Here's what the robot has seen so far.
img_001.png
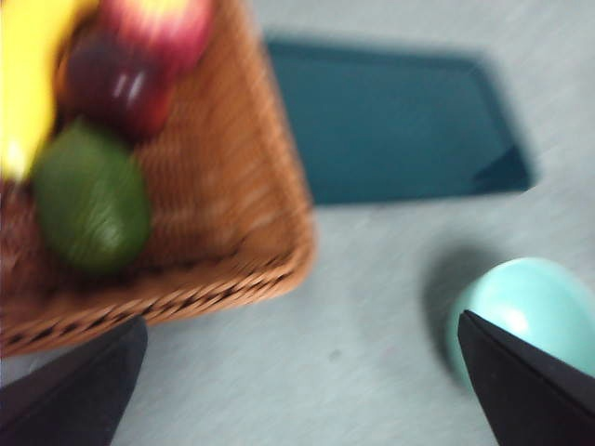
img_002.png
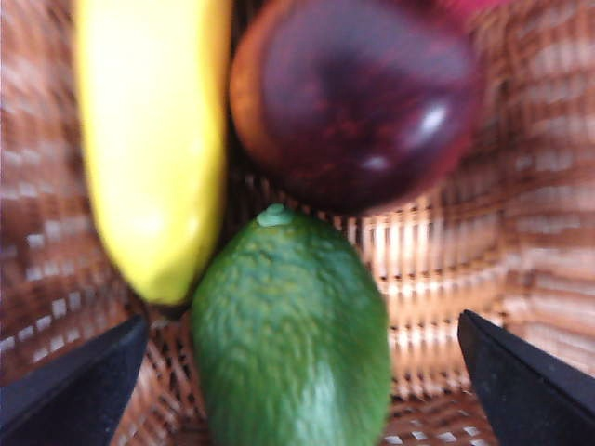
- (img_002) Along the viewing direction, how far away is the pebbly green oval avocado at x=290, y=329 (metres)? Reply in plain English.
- Its depth is about 0.104 m.
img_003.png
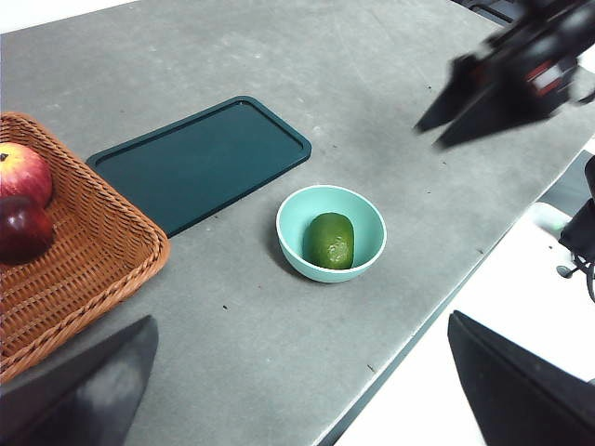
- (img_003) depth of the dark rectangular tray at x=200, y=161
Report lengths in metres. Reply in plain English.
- Maybe 0.558 m.
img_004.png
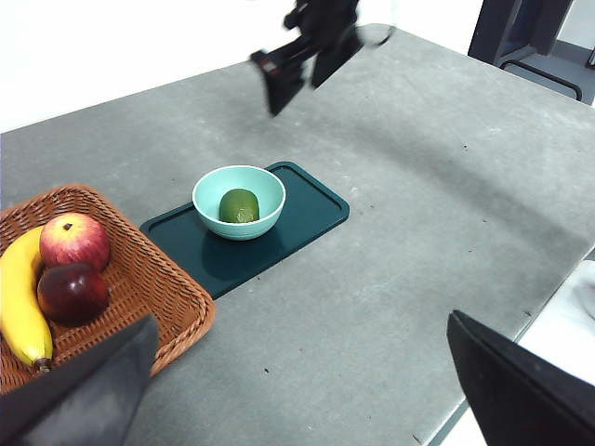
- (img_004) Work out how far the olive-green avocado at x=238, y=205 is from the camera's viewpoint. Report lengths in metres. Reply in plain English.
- 0.552 m or so.
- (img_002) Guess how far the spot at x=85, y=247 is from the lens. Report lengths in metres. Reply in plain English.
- 0.132 m, roughly.
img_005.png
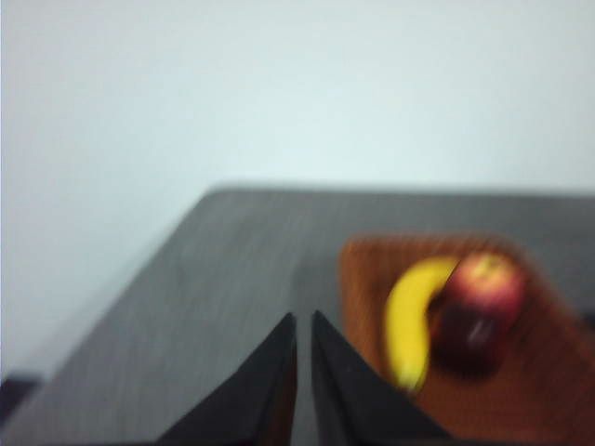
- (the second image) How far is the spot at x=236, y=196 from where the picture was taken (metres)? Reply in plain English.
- 0.160 m.
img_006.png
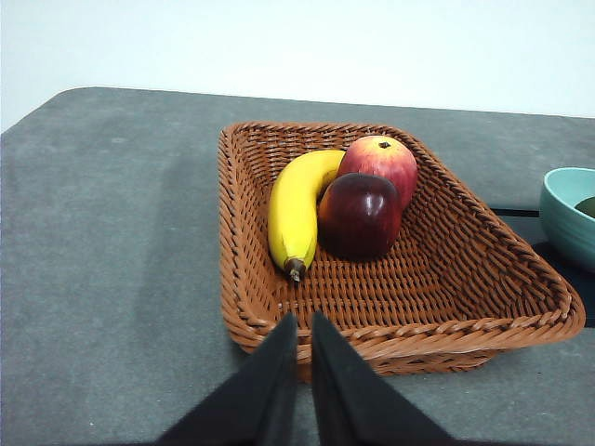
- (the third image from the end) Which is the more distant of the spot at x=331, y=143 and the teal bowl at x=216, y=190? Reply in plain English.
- My answer is the spot at x=331, y=143.
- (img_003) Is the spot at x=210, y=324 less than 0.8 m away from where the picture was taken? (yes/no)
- yes
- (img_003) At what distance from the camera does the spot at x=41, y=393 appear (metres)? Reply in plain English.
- Roughly 0.081 m.
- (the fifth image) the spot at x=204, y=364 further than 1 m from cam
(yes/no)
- no
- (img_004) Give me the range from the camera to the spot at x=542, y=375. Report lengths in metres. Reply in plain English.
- About 0.084 m.
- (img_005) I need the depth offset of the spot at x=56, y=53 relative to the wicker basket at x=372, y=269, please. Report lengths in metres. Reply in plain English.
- Close to 0.198 m.
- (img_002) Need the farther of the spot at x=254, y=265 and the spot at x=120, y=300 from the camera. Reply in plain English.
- the spot at x=120, y=300
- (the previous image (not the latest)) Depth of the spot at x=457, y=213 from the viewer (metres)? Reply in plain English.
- 0.690 m or so.
